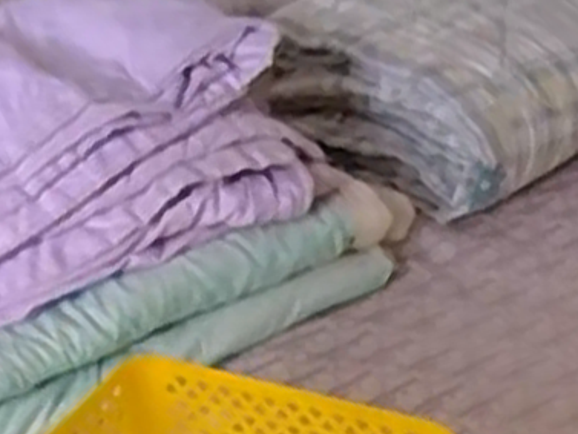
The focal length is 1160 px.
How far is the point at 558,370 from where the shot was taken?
81.2 cm

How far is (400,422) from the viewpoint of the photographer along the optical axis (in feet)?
2.039

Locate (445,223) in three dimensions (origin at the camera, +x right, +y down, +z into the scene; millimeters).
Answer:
(133, 5, 987)

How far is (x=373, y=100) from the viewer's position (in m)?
1.056

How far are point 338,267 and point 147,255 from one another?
0.492 ft

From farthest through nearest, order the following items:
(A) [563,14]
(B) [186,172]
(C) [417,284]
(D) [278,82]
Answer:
(D) [278,82] > (A) [563,14] > (C) [417,284] > (B) [186,172]

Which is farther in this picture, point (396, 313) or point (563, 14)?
point (563, 14)

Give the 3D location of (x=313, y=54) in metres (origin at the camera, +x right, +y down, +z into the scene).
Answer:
(0.023, -0.151, 1.096)

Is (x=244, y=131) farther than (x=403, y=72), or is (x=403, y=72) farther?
(x=403, y=72)

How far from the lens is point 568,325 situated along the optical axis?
0.854 metres

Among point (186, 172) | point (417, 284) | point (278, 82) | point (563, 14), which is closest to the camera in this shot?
point (186, 172)

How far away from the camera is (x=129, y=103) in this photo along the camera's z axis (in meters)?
0.860

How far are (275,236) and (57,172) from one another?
16.2 cm

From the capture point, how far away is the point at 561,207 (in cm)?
99.8

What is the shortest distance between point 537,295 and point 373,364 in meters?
0.151

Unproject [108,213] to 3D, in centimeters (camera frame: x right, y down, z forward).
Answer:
(-12.6, -0.2, 83.0)

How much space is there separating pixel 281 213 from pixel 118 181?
0.118m

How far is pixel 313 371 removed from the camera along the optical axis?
0.830 meters

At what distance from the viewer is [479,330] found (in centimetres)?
85.8

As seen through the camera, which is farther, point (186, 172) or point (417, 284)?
point (417, 284)

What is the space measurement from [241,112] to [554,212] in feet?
0.960

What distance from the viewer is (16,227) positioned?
0.827 m

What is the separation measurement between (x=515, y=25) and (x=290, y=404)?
49.9 cm
